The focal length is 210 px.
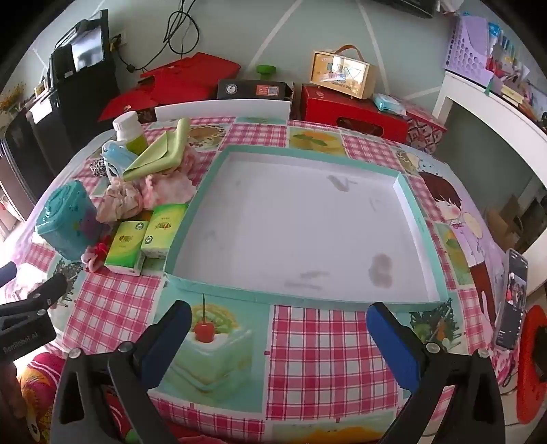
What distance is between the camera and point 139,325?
16.3 centimetres

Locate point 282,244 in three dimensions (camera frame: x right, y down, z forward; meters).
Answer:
(0.005, 0.004, 0.230)

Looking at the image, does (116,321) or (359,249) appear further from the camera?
(359,249)

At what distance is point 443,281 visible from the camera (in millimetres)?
183

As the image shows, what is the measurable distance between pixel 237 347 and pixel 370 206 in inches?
9.80

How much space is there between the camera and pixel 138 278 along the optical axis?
7.70 inches

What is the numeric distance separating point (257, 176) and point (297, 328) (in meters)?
0.218

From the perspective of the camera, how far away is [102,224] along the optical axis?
23.3 centimetres

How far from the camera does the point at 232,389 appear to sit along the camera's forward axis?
0.139m

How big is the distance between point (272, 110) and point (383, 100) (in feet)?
1.167

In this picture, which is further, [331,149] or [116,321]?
[331,149]

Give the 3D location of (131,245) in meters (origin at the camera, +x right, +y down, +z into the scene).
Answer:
(-0.164, 0.005, 0.195)

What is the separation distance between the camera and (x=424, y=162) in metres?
0.392

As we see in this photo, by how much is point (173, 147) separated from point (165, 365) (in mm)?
278

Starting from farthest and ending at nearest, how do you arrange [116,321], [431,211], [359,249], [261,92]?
[261,92], [431,211], [359,249], [116,321]

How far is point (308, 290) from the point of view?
0.656 feet

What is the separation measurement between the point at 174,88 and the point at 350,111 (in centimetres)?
50.6

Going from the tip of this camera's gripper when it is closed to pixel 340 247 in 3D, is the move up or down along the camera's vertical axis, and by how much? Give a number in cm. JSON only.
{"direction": "up", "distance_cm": 2.9}

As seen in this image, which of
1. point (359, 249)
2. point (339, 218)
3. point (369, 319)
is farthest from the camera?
point (339, 218)

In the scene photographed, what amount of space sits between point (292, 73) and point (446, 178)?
2.100 ft

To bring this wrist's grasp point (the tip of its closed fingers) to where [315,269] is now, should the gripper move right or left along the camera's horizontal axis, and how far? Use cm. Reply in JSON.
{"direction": "right", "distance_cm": 3.8}

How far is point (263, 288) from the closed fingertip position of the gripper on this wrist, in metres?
0.071

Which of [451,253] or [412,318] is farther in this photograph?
[451,253]

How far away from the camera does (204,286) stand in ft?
0.579

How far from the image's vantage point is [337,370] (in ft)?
0.503

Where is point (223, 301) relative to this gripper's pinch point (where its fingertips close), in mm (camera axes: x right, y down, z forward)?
(-52, 21, 60)

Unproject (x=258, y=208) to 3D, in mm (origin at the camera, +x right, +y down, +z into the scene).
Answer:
(-24, -40, 260)
